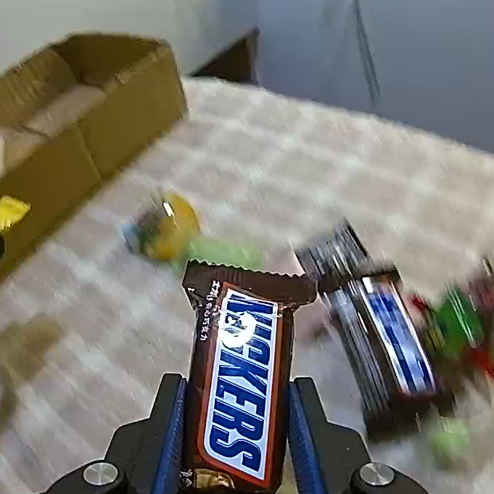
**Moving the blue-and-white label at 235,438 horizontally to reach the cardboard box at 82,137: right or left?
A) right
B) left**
B

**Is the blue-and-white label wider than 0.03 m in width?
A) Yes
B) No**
B

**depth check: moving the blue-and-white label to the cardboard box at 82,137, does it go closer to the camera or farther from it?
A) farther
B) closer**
A

